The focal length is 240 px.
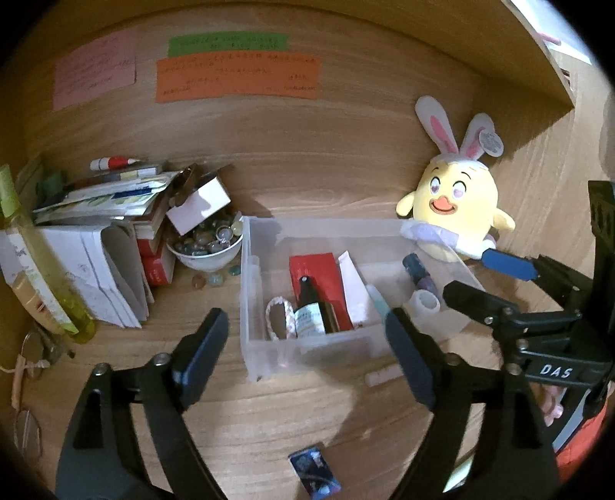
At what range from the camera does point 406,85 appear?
28.2cm

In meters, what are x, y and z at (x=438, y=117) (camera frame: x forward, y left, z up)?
(0.298, -0.214, 0.213)

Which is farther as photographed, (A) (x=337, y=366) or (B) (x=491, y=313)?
(A) (x=337, y=366)

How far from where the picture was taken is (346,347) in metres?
0.179

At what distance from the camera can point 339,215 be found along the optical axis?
0.406m

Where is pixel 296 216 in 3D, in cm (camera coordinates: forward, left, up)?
(38.1, 1.7, 5.2)

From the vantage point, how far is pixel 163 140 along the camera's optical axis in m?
0.243

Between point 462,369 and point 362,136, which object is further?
point 362,136

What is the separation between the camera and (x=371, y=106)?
298 mm

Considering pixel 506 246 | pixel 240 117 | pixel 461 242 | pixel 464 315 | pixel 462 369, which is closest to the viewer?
pixel 462 369

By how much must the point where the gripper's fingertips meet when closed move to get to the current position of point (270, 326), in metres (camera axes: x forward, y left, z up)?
(0.106, 0.038, -0.047)

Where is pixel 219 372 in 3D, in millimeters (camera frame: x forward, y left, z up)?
(196, 85, -121)

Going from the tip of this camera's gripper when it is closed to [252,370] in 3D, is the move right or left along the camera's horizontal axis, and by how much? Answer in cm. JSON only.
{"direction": "left", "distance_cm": 4.6}

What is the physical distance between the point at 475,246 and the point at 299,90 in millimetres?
327

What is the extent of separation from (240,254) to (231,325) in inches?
4.48

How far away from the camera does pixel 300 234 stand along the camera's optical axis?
0.957 ft

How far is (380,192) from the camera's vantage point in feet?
1.315

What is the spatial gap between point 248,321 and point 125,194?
0.170m

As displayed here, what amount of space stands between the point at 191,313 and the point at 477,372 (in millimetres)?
271

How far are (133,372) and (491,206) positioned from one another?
1.402ft

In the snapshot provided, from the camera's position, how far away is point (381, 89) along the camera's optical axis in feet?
0.922

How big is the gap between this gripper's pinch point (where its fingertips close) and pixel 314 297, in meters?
0.104

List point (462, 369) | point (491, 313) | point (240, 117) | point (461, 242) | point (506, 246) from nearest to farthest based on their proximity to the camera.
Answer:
point (462, 369) < point (491, 313) < point (240, 117) < point (461, 242) < point (506, 246)

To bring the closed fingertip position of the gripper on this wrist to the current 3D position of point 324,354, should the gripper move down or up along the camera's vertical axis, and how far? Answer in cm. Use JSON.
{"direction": "down", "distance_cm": 5.2}

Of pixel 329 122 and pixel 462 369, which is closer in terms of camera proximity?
pixel 462 369

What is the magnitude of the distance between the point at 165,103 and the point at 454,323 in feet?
1.404

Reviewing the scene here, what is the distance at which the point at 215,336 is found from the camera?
0.304ft
